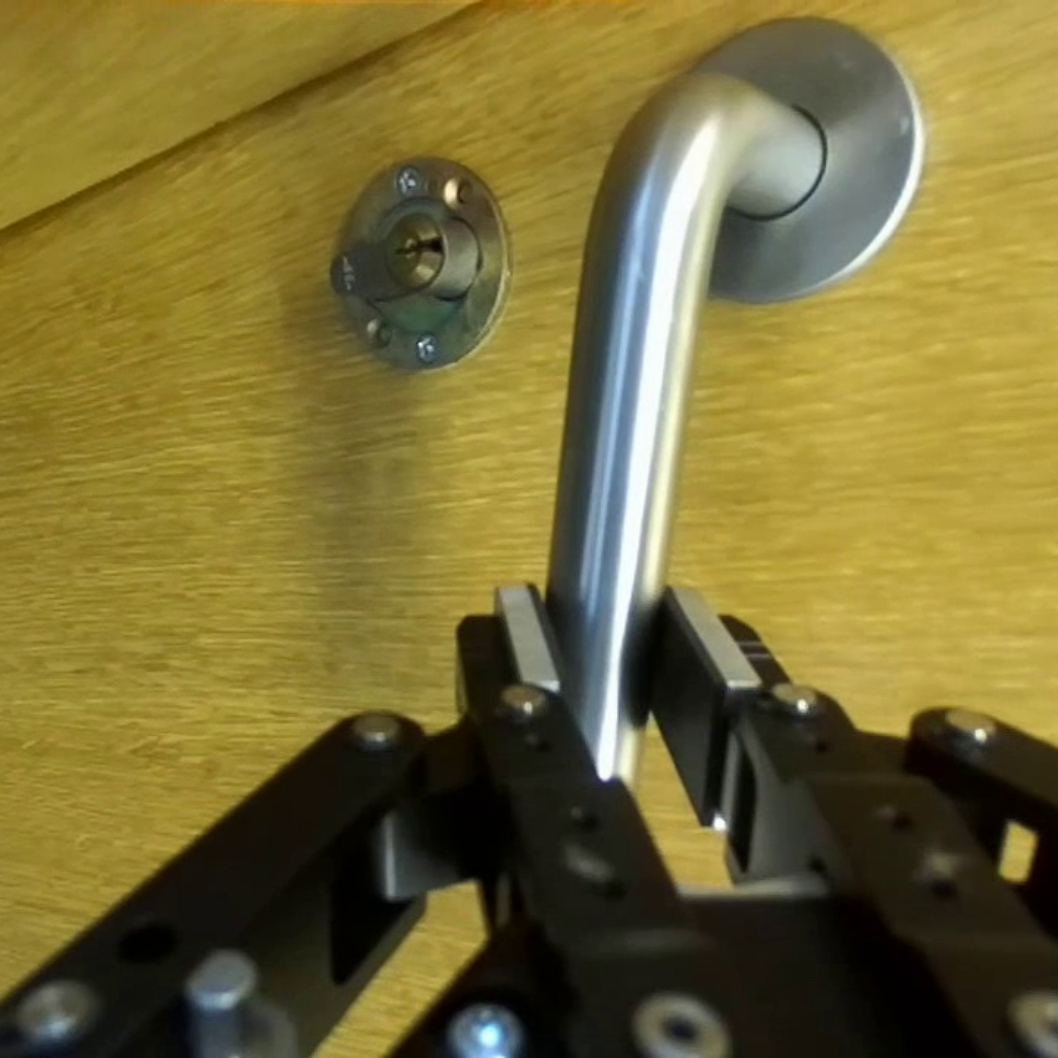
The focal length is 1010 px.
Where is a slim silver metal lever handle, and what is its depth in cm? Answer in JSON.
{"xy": [719, 149], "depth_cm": 15.1}
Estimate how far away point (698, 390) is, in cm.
20.4
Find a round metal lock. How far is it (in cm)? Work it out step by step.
Location: (419, 262)
Endpoints: (378, 355), (470, 171)
Size in pixels = sqrt((470 - 378)**2 + (355 - 171)**2) = 206 px
Real size ~ 4.8 cm
Depth = focal length * real size / size in pixels = 1010 * 4.8 / 206 = 23.5 cm
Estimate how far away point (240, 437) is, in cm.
28.4
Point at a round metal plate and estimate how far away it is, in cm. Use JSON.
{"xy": [810, 60], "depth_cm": 18.0}
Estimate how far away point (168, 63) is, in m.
0.220
